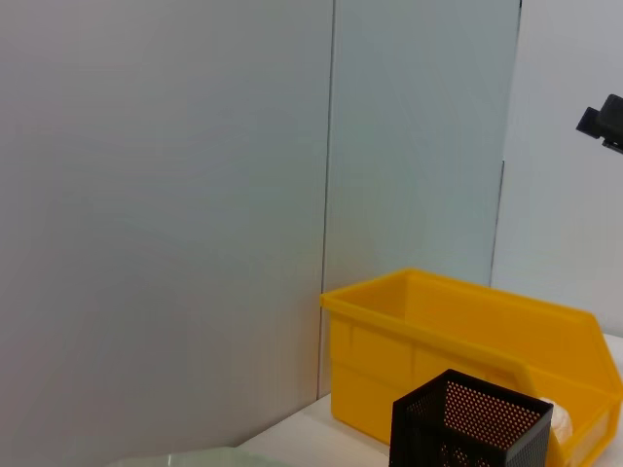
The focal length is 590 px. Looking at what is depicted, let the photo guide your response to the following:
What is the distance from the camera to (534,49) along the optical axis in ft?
2.69

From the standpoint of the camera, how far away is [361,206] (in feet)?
1.93

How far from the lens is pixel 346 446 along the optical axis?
510 millimetres

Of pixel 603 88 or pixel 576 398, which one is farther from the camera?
pixel 603 88

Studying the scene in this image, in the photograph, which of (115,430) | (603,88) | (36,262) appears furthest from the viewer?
(603,88)

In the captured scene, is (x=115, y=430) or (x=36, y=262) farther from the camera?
(x=115, y=430)

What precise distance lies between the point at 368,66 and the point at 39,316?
14.28 inches

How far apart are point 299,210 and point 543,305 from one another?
0.749ft

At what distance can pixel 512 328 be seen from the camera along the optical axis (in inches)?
21.21

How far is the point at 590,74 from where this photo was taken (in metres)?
0.78

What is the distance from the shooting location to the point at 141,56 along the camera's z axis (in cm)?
37.5

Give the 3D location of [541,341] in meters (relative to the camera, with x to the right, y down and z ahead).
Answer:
(0.207, 0.091, 0.523)

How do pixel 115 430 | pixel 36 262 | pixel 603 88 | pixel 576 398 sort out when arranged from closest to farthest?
pixel 36 262 → pixel 115 430 → pixel 576 398 → pixel 603 88

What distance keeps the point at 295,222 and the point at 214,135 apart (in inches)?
4.66

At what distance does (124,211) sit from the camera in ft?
1.25

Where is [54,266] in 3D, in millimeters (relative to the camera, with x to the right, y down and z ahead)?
(-147, 17, 351)

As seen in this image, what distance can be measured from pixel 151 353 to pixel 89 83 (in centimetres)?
18.4

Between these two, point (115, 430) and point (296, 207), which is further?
point (296, 207)

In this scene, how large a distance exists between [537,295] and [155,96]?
679 mm

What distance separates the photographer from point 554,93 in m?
0.81

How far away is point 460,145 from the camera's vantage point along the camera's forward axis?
744mm

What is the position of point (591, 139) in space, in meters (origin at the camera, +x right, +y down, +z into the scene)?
(0.378, -0.129, 0.792)

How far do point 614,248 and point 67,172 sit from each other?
712 mm
